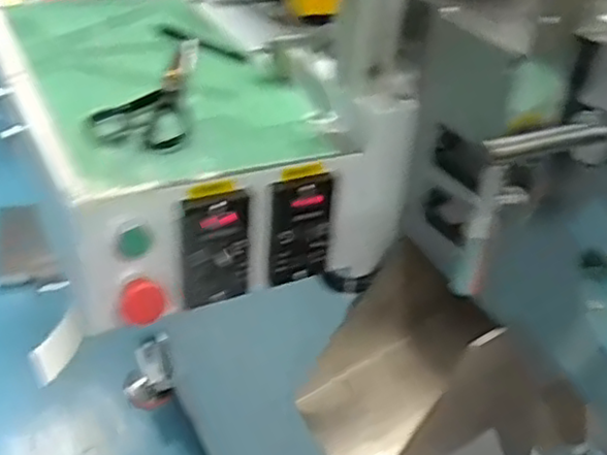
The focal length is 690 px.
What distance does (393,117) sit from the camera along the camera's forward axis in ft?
2.02

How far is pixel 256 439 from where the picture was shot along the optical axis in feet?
4.17

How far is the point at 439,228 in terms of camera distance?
2.125ft

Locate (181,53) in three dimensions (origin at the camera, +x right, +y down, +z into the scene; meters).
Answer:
(-0.131, -0.187, 0.756)

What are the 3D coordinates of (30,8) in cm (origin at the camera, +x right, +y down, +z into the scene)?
(-32.2, -25.8, 84.1)

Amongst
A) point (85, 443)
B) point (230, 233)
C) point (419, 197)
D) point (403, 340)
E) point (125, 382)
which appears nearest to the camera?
point (230, 233)

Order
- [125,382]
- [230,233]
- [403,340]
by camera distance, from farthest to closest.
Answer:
[125,382]
[403,340]
[230,233]

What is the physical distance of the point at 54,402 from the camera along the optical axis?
1.65 metres

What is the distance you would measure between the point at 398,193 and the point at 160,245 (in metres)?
0.22

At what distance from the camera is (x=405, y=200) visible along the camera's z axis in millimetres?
646

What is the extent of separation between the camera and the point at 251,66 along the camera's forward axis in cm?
75.2

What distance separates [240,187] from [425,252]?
0.20 meters

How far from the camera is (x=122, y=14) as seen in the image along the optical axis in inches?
34.23

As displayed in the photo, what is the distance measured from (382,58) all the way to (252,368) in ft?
2.67

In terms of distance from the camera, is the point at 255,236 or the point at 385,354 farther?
the point at 385,354

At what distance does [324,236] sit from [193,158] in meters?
0.13

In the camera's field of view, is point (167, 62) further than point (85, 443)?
No

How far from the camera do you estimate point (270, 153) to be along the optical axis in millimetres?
609

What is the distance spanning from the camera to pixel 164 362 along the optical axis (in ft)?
5.10

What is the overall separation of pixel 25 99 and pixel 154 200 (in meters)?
0.20

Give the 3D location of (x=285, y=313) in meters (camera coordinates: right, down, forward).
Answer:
(-0.032, 0.157, 1.273)

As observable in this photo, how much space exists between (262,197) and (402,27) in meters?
0.20

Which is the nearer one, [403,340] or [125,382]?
[403,340]
